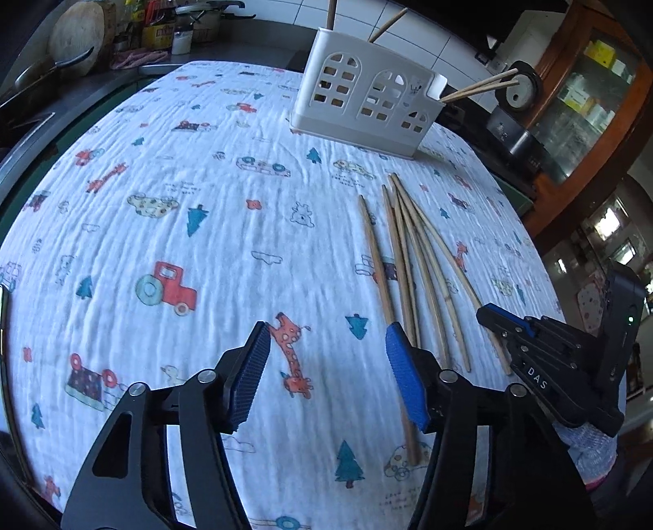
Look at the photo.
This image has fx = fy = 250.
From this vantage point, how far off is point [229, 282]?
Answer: about 15.8 centimetres
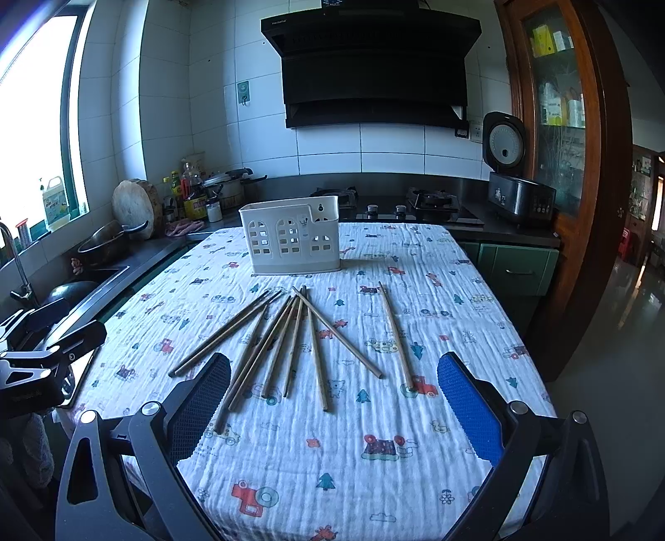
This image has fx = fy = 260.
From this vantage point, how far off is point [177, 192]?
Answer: about 104.7 centimetres
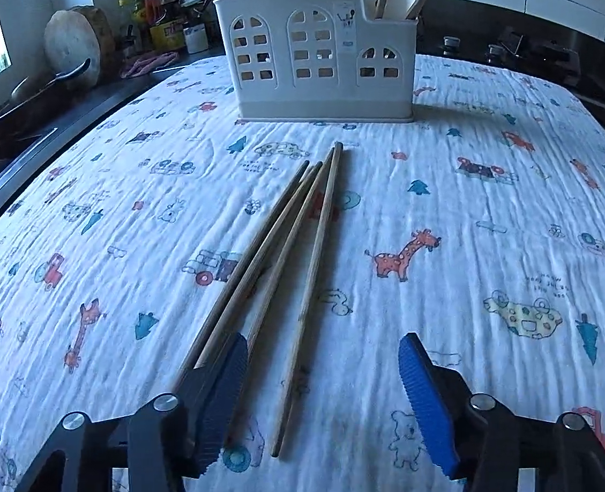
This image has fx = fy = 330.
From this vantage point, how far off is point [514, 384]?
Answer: about 12.4 centimetres
